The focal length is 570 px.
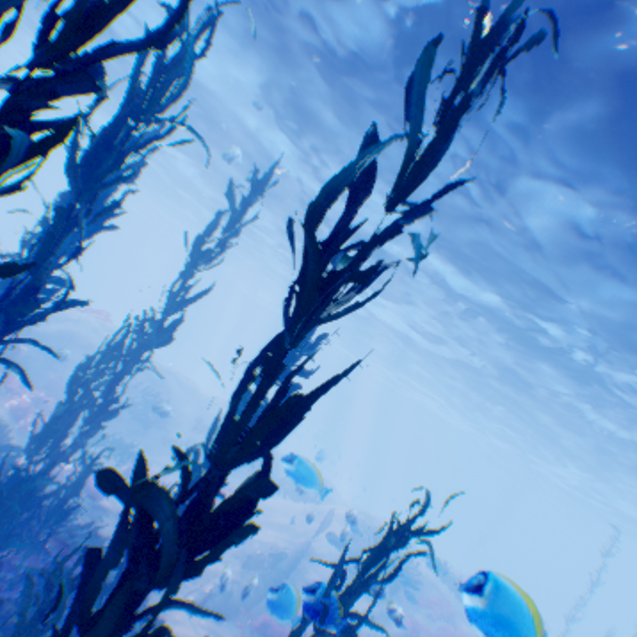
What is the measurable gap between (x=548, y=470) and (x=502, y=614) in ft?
166

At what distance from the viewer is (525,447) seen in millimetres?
45986

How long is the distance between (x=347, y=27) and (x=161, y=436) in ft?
66.4

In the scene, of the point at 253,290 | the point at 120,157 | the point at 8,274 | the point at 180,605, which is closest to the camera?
the point at 8,274

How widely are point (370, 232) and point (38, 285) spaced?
18.4 m

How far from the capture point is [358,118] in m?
15.2

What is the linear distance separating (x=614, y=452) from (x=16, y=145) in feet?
106

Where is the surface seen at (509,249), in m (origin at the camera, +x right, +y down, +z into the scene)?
(5.55, -1.96, 16.20)

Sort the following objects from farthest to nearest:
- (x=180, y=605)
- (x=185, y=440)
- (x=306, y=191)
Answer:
(x=185, y=440) → (x=306, y=191) → (x=180, y=605)

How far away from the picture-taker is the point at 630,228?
11.7 meters

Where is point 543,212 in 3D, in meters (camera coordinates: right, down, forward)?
(5.37, -2.50, 13.31)

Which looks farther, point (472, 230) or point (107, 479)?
point (472, 230)

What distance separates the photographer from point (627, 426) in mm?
23593

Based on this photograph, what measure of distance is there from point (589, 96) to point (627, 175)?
190 cm

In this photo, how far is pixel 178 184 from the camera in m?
40.7

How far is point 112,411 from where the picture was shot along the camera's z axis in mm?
9567

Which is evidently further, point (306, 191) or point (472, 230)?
point (306, 191)

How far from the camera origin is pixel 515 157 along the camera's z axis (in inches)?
478

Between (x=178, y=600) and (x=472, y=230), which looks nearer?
(x=178, y=600)

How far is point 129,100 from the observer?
5.51 metres

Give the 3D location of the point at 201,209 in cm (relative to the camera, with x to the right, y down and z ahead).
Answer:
(-868, -821, 4372)

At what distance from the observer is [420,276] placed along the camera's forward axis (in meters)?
23.7

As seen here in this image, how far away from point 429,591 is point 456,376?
16421 millimetres
